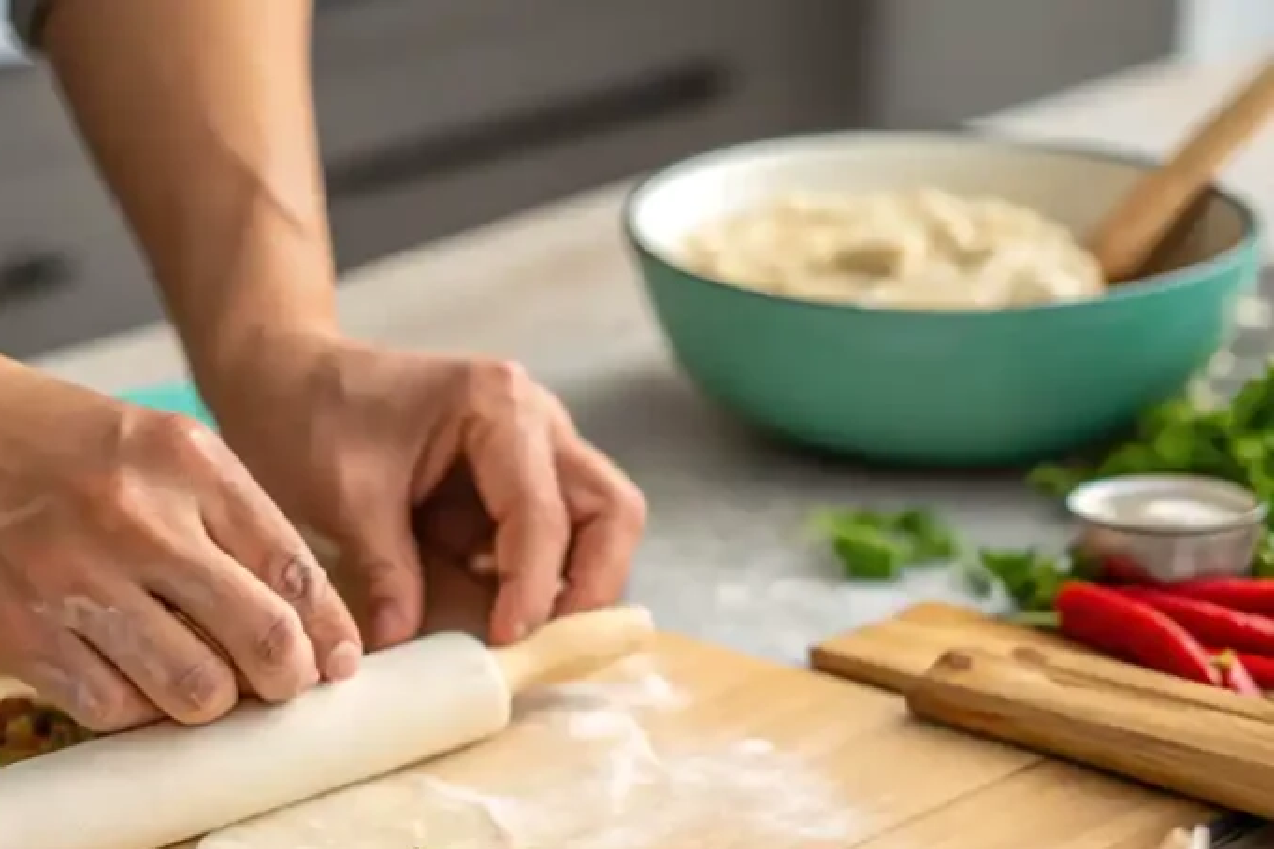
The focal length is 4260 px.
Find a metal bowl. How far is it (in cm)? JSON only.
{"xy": [1168, 528], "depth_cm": 143.8}
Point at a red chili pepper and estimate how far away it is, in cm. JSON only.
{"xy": [1130, 633], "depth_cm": 140.6}
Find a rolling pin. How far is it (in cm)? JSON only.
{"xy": [182, 777], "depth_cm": 130.6}
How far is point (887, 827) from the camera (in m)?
1.32
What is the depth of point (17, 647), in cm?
132.2
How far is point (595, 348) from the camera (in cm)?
179.6
